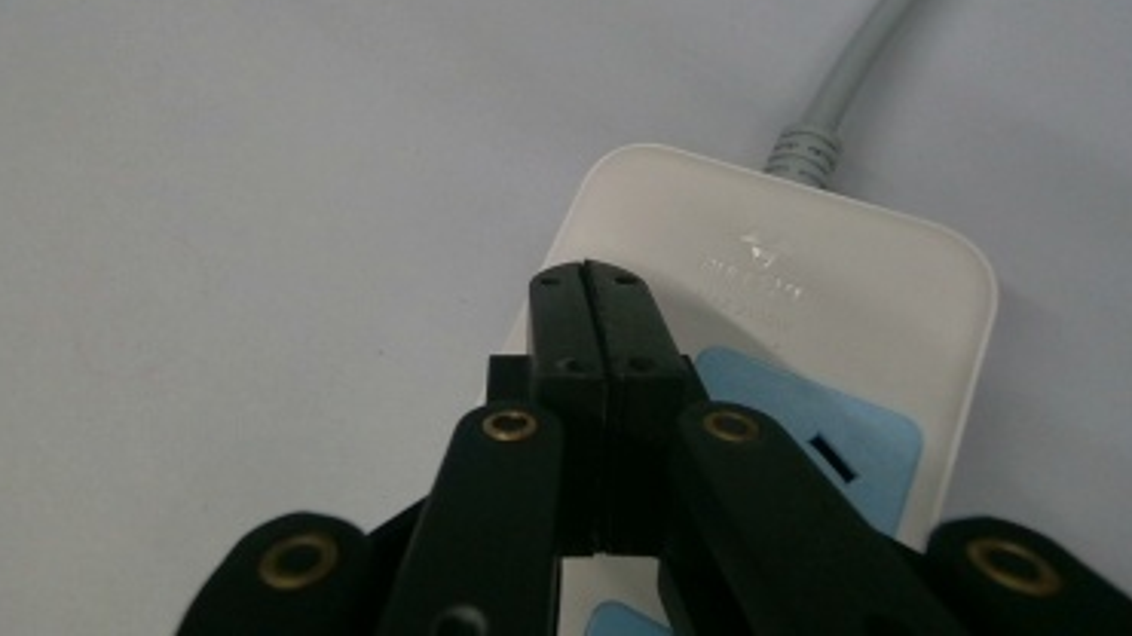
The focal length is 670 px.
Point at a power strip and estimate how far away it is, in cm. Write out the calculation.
Location: (800, 276)
Edge pixels: (625, 149), (965, 414)
Span in the image = sqrt((965 - 625)^2 + (414 - 149)^2) = 431 px
True span: about 6.8 cm
Depth = focal length * true span / span in the image = 670 * 6.8 / 431 = 10.6 cm
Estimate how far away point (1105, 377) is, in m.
0.116
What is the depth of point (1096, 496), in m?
0.111
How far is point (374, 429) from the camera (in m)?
0.144
